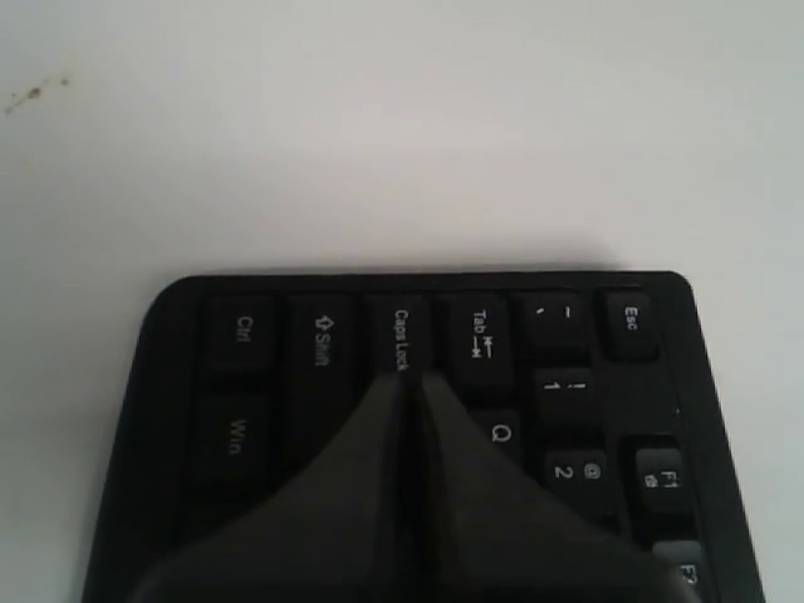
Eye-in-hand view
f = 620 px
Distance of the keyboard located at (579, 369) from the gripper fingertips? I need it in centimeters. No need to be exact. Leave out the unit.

5

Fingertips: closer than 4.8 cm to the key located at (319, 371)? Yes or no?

Yes.

